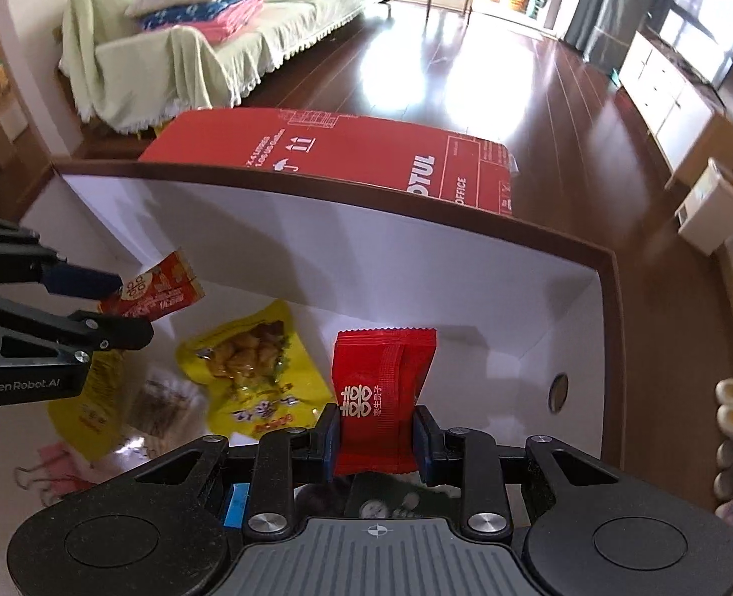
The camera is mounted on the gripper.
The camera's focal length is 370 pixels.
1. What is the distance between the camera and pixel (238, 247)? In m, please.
0.213
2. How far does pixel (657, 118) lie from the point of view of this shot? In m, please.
1.531
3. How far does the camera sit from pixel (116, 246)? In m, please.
0.258
